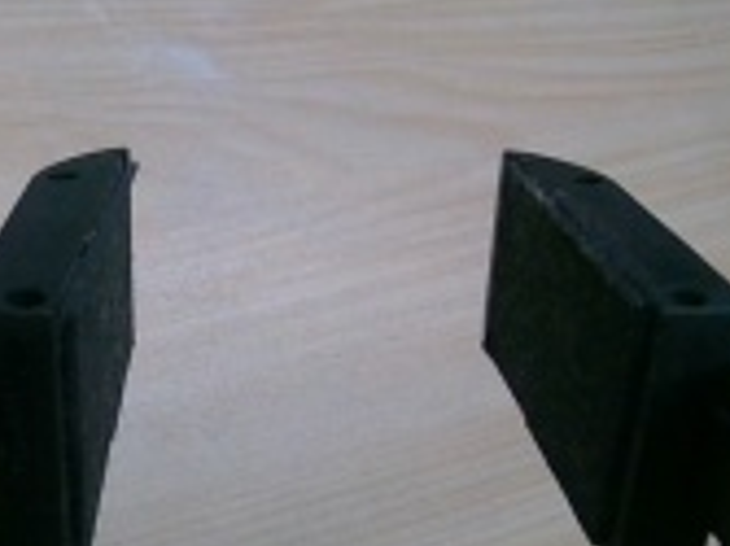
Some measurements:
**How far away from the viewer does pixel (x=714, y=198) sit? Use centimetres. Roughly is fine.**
From the viewpoint of this photo, pixel (x=714, y=198) is 29 centimetres away.

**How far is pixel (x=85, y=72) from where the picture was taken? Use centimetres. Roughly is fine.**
The distance between the lens and pixel (x=85, y=72) is 23 centimetres.

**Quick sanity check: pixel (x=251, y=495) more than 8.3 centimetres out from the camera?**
yes

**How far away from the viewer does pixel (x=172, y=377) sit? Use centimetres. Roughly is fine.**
The camera sees pixel (x=172, y=377) at a depth of 19 centimetres.

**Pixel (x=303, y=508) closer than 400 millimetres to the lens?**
yes

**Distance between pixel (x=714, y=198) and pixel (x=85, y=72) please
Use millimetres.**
The estimated distance from pixel (x=85, y=72) to pixel (x=714, y=198) is 184 millimetres.

